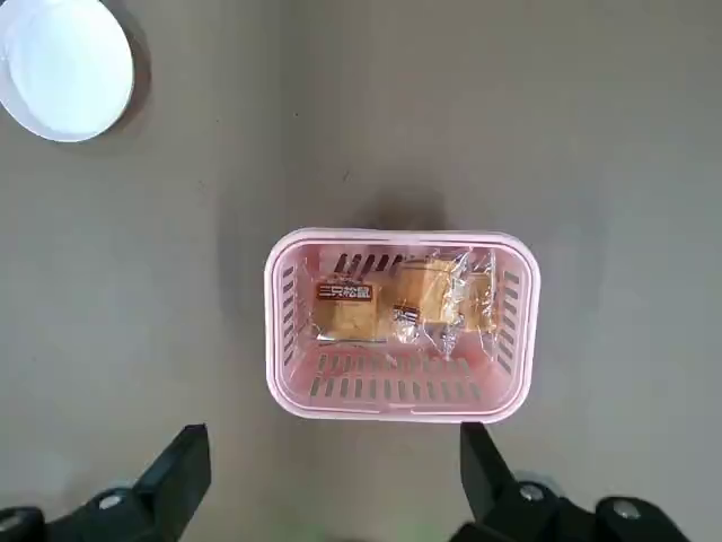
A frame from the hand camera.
Along the approach vector, what's the offset from the TCP to the pink basket at (342, 381)?
1. 0.356 metres
2. 0.175 metres
-> 1. 0.356 metres
